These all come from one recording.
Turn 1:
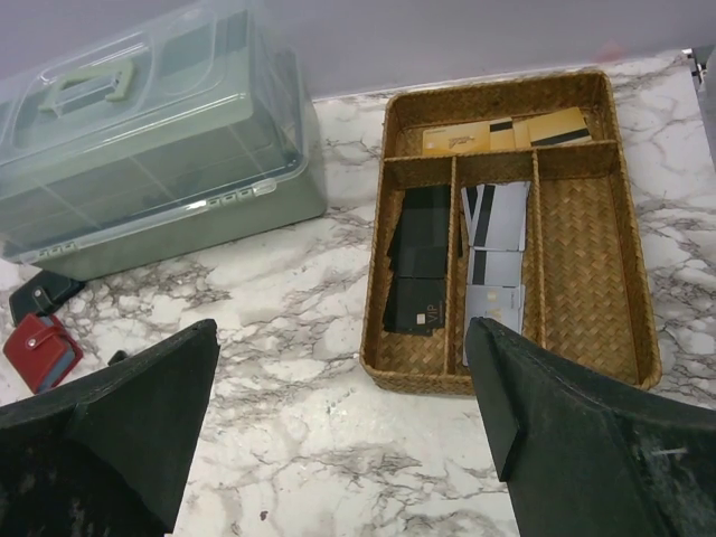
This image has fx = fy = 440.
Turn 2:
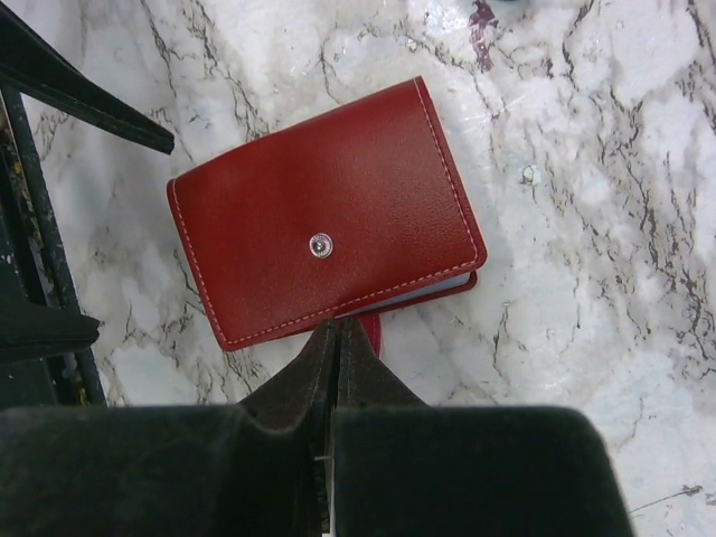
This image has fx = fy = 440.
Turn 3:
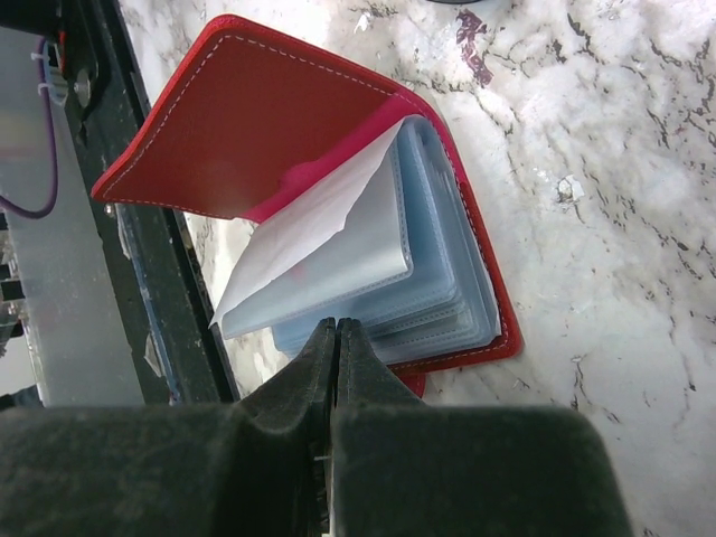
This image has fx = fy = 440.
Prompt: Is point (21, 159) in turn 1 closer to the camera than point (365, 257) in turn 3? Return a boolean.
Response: false

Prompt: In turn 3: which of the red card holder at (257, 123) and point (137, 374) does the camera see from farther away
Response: point (137, 374)

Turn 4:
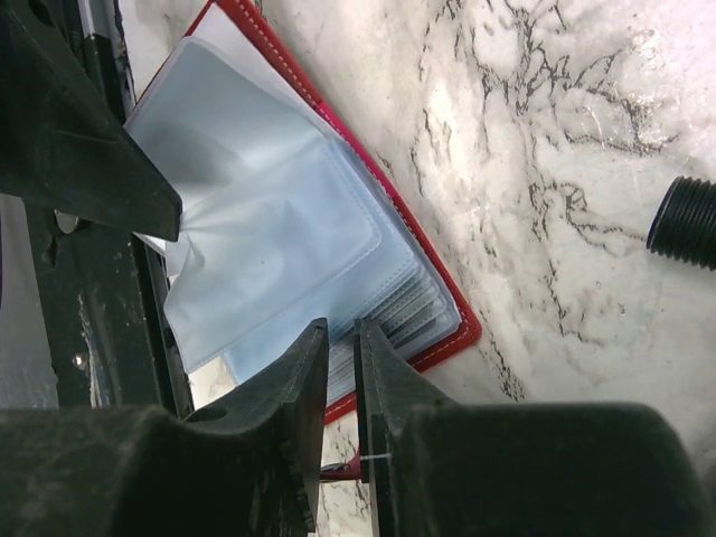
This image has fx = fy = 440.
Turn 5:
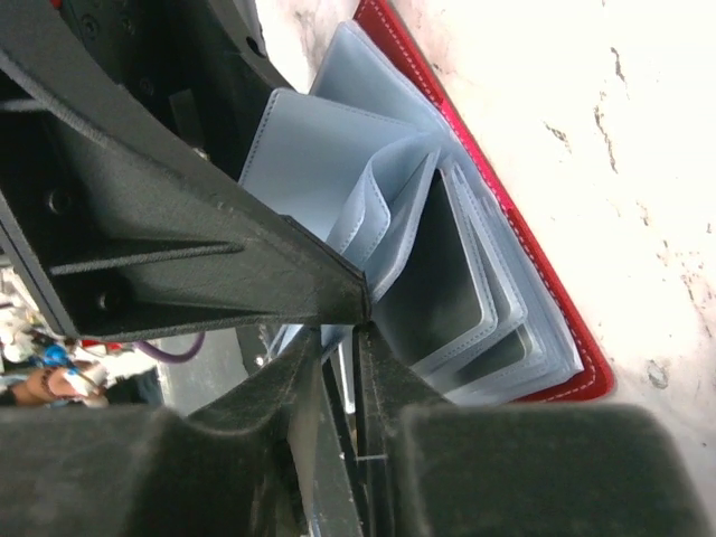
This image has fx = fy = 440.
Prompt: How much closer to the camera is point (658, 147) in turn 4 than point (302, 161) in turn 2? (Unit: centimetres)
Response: 3.5

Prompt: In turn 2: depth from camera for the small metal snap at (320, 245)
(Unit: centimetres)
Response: 15.2

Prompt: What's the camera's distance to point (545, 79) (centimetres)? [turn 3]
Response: 12.4

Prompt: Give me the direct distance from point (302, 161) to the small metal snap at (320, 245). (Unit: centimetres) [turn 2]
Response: 3.0

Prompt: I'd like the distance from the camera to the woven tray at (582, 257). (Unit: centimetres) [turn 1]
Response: 46.0

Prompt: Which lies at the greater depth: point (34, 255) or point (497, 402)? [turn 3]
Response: point (34, 255)

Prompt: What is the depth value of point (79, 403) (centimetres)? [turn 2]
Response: 23.2

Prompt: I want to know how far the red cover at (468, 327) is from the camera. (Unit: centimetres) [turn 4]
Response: 14.8

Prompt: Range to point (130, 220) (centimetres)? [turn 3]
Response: 34.7

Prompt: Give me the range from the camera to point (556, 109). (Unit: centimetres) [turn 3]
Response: 12.3

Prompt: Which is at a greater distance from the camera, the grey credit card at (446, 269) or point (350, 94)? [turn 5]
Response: point (350, 94)

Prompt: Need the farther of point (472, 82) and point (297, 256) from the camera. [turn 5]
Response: point (472, 82)

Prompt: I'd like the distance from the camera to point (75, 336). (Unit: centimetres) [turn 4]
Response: 29.7

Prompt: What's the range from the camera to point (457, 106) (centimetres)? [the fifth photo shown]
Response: 14.5

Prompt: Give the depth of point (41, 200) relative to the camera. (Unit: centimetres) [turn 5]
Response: 10.4

